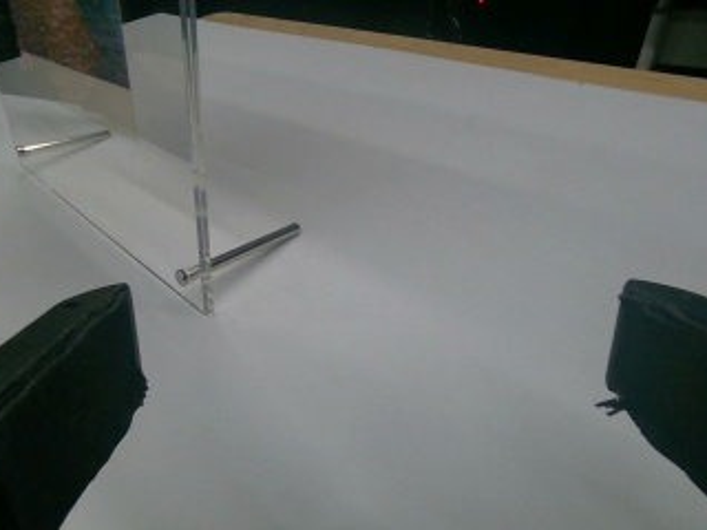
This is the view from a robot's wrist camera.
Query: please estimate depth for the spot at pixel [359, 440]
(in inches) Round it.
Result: 6 inches
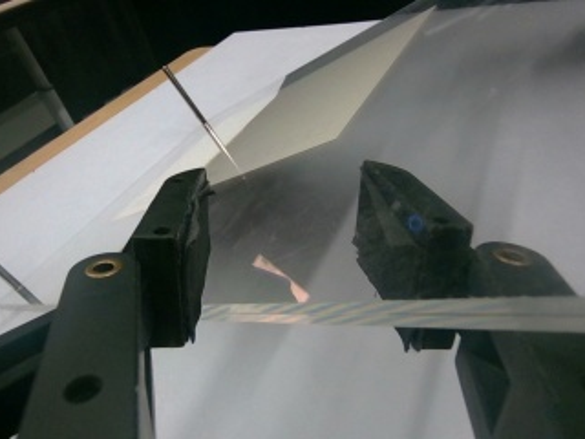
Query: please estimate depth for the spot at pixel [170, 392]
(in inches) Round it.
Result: 7 inches
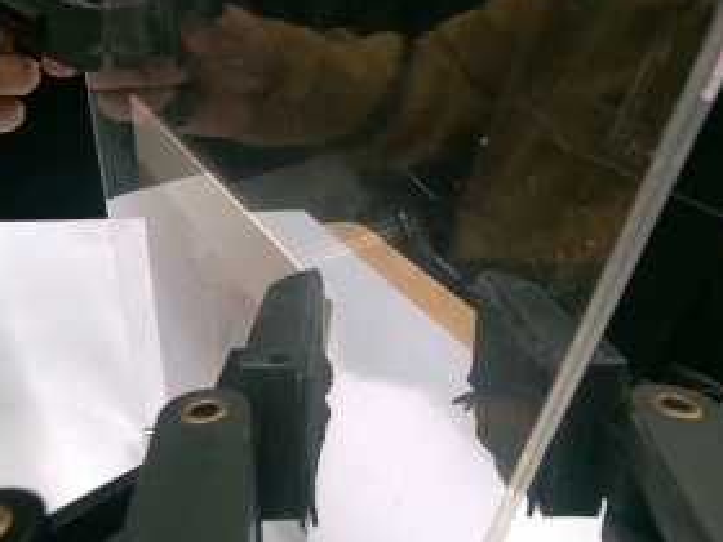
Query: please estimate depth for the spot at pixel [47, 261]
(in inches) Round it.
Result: 20 inches
